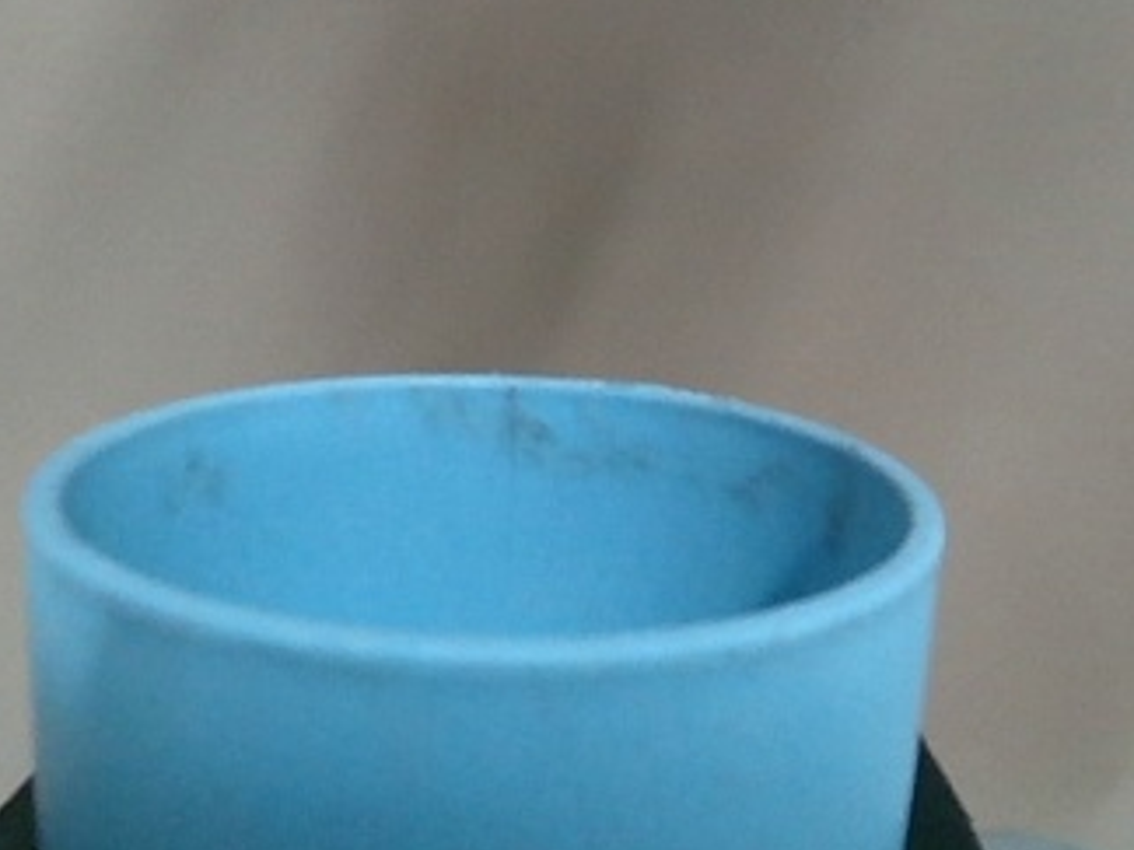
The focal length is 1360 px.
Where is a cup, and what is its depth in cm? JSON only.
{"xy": [481, 708], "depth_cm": 8.5}
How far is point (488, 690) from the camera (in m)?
0.085
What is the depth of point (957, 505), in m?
0.512
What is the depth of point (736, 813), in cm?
9.2
